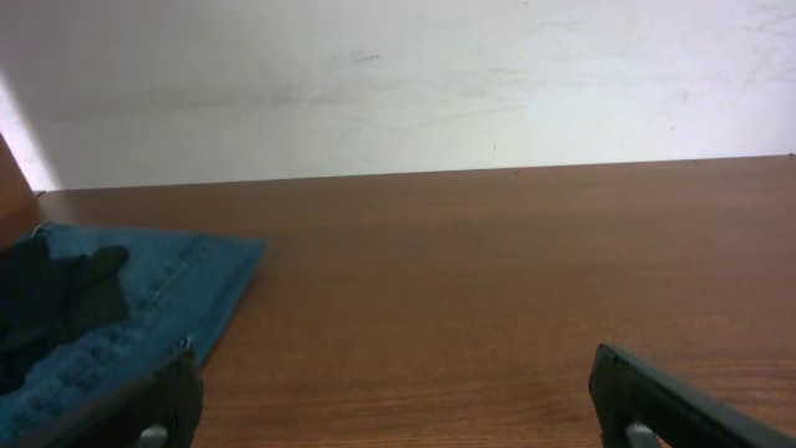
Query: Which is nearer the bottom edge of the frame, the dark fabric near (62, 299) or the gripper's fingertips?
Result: the gripper's fingertips
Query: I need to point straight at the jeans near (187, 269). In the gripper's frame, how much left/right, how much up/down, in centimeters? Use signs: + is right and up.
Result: -18.8, -12.1
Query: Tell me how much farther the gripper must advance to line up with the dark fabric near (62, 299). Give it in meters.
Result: 0.170
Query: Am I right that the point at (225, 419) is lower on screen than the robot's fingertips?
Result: yes
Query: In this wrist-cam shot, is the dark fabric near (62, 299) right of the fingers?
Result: no
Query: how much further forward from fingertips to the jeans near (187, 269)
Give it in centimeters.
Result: 23.2
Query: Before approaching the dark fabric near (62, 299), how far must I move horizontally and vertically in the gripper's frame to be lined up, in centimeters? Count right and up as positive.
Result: -24.8, -10.7
